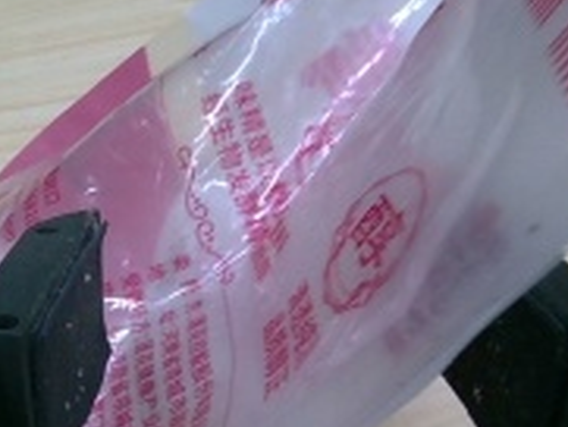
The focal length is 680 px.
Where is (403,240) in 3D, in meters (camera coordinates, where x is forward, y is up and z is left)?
(0.079, -0.003, -0.013)

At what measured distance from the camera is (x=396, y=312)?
7.8cm

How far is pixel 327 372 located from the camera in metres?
0.08

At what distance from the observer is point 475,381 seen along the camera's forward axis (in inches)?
3.64

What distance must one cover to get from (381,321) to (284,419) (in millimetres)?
19

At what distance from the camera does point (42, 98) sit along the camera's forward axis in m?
0.26

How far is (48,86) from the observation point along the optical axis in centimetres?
26.7

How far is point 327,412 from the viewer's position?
0.273 feet

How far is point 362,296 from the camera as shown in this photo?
82mm

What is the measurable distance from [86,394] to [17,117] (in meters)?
0.19

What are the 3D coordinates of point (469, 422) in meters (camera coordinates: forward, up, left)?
(0.175, -0.054, -0.047)

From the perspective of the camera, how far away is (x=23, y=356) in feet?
0.23

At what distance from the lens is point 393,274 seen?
0.08 m

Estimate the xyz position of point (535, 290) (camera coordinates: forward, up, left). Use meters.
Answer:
(0.082, -0.009, -0.029)

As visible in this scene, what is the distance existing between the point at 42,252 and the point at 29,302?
0.01m
